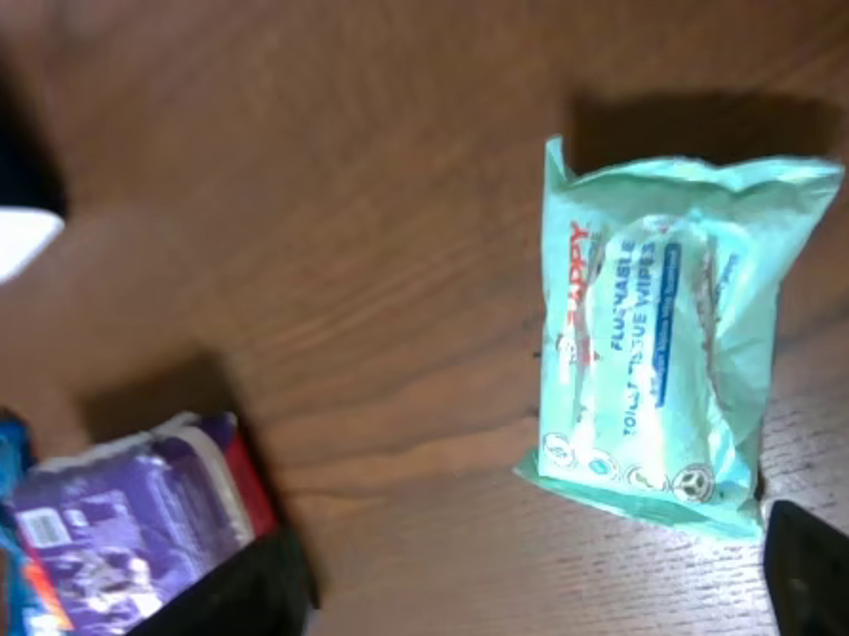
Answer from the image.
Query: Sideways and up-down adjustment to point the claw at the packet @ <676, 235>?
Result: 3.9 centimeters right, 3.2 centimeters up
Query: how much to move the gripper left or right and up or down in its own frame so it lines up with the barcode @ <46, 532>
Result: 22.4 centimeters left, 13.3 centimeters down
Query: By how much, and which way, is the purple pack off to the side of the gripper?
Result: 16.6 centimeters left
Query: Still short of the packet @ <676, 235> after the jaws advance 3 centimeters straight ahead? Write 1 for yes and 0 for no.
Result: 1
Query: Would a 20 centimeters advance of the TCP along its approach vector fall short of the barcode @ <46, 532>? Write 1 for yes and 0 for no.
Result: 0
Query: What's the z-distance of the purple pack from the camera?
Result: 26.3 centimeters
